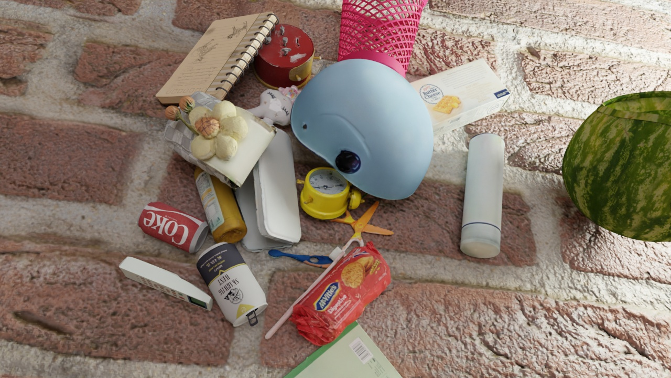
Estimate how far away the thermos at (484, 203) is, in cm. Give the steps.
Edges: (490, 133), (479, 258)
Actual span across the view: about 22.5 cm
Span in pixels = sqrt((490 - 479)^2 + (258 - 133)^2) = 125 px
Focal length: about 480 px
Depth = focal length * actual span / span in pixels = 480 * 22.5 / 125 = 86.4 cm
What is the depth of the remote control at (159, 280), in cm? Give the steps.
Edges: (120, 263), (212, 300)
Actual span across the view: about 14.6 cm
Span in pixels = sqrt((212 - 120)^2 + (300 - 263)^2) = 99 px
Depth = focal length * actual span / span in pixels = 480 * 14.6 / 99 = 70.8 cm
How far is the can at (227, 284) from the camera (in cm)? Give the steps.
Edges: (210, 246), (256, 324)
Actual span across the view: about 13.4 cm
Span in pixels = sqrt((256 - 210)^2 + (324 - 246)^2) = 91 px
Depth = focal length * actual span / span in pixels = 480 * 13.4 / 91 = 70.7 cm
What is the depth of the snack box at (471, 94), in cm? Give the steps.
Edges: (427, 108), (499, 78)
Actual span across the view: about 15.7 cm
Span in pixels = sqrt((499 - 427)^2 + (108 - 78)^2) = 78 px
Depth = focal length * actual span / span in pixels = 480 * 15.7 / 78 = 96.6 cm
